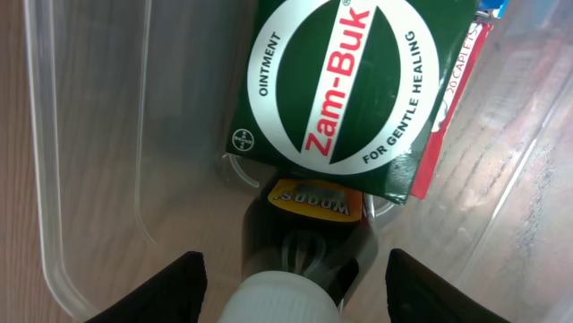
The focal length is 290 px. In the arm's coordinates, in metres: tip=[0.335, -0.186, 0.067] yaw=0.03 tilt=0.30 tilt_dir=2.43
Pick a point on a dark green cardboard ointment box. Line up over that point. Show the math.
Dark green cardboard ointment box: pixel (353, 58)
Where the gripper would land: (317, 187)
Offset right in the picture ≈ 0.017 m
Offset up in the picture ≈ 0.065 m
Picture right, in the arm's axes = (cos(yaw), sin(yaw)) = (cos(0.03), sin(0.03)) = (1.000, 0.030)
Picture up, in the arm's axes = (-sin(yaw), cos(yaw)) = (-0.030, 1.000)
Move = offset right · picture right + offset up · picture up = 0.017 · (1.000, 0.030) + 0.065 · (-0.030, 1.000) = (0.015, 0.066) m
New position = tip + move = (0.335, -0.186) + (0.015, 0.066) = (0.350, -0.120) m
Length of the move = √(0.015² + 0.066²) = 0.068 m
Lined up already (within 0.02 m)? 0.068 ≥ 0.02, so no
